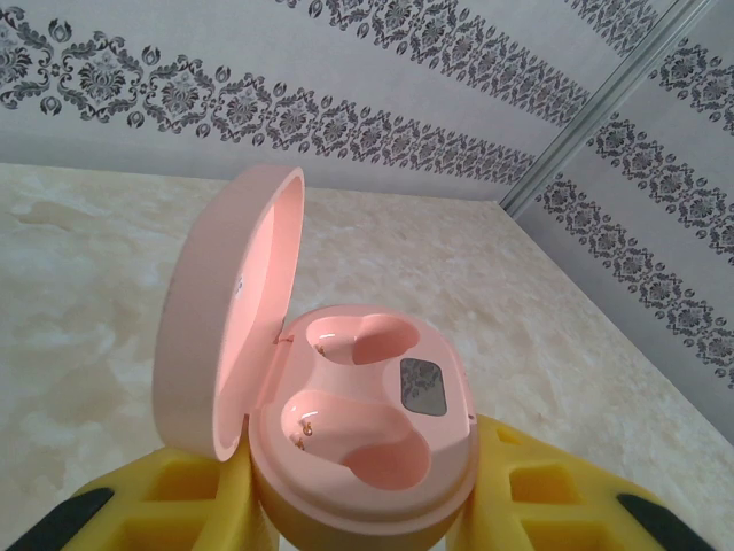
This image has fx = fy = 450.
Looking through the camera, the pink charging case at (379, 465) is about 8 cm away.
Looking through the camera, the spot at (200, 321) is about 6 cm away.
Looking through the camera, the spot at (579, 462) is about 7 cm away.
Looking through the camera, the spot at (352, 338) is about 11 cm away.
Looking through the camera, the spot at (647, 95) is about 75 cm away.
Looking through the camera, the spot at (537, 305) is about 63 cm away.
